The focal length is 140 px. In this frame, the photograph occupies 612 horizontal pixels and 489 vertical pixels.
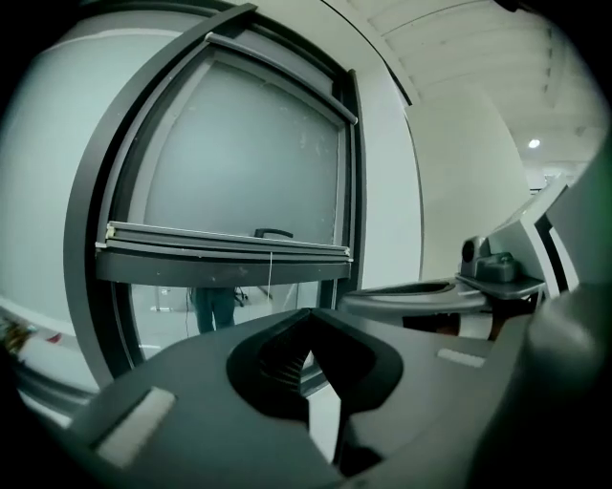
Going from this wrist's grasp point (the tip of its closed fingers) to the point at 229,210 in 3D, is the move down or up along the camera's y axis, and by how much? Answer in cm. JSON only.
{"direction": "up", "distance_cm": 15.8}

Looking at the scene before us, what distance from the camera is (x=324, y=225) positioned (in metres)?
0.698

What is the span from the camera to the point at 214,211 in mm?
431

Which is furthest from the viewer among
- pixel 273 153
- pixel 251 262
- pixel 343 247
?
pixel 343 247

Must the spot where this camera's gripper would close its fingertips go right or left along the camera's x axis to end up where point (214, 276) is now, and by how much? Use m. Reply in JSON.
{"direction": "left", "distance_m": 0.275}

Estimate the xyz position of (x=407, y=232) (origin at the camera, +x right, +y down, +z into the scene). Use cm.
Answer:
(44.6, -3.7, 56.9)

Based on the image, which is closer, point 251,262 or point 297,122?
point 251,262

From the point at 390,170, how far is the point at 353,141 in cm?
26.5

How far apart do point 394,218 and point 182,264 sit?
82.0 cm

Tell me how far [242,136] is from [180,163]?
0.811 feet

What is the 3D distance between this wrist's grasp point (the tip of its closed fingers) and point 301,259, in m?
0.419

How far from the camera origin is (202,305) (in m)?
0.419

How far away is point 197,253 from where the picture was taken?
34.1cm

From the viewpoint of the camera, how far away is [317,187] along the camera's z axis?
66.5cm

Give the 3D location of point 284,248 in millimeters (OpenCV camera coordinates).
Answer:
(-79, 27, 490)

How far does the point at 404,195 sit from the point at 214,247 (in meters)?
0.774

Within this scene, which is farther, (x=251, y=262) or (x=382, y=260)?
(x=382, y=260)

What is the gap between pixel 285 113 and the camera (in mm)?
542

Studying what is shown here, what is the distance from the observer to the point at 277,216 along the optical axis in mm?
559

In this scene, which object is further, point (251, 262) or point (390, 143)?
point (390, 143)

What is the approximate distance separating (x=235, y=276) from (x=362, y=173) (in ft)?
2.408

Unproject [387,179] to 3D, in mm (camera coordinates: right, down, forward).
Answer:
(397, -307, 632)

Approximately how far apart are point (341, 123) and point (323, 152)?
0.273m

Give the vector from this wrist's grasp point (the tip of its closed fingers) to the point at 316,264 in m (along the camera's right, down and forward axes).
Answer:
(0.030, 0.040, 0.464)

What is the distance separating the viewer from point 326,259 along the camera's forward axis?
598 millimetres

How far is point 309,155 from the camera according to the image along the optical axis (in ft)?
2.063

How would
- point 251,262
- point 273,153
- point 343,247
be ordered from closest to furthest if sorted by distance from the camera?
point 251,262
point 273,153
point 343,247
